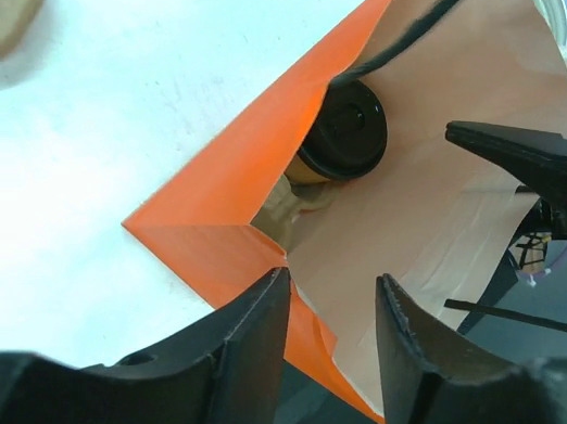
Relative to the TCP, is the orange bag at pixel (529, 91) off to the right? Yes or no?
Yes

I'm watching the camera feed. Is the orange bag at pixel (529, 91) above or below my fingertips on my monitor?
Above

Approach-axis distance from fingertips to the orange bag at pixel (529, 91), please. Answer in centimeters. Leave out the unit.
14.7

